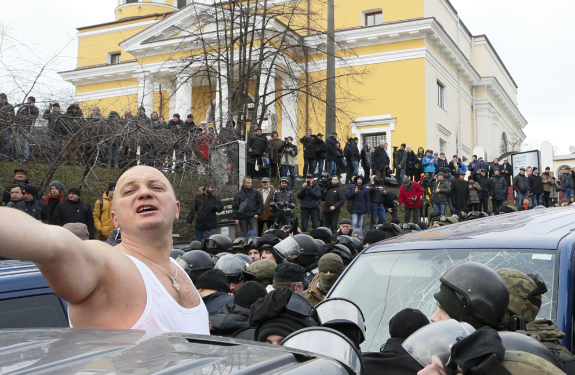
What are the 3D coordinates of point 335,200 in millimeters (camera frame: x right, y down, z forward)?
(1171, 317, 15754)

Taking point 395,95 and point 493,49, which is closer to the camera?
point 395,95

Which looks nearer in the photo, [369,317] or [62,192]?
[369,317]

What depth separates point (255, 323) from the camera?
3950 mm

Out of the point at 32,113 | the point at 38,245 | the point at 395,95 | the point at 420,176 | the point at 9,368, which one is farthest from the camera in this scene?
the point at 395,95

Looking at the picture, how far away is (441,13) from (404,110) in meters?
8.63

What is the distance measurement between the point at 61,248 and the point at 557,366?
1.85 meters

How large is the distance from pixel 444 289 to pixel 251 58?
24674 millimetres

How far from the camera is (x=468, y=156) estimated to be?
4299cm

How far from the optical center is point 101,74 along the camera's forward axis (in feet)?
151

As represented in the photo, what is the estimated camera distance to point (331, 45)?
2141 cm

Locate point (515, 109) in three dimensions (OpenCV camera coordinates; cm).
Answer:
(2030, -701, 5726)

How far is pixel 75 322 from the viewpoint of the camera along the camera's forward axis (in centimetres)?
236

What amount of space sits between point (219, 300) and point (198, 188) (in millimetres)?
8879

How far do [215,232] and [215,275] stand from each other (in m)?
7.75

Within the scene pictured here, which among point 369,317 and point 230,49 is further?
point 230,49

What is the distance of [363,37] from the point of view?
3753cm

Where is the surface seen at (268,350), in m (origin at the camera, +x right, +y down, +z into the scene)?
(-0.04, 0.38, 1.55)

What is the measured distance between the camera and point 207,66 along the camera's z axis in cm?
2568

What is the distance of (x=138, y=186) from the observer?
2797 millimetres

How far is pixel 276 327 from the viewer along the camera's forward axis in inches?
152

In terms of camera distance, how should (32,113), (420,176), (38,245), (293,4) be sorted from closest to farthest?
(38,245)
(32,113)
(420,176)
(293,4)

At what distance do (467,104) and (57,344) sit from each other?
4541cm
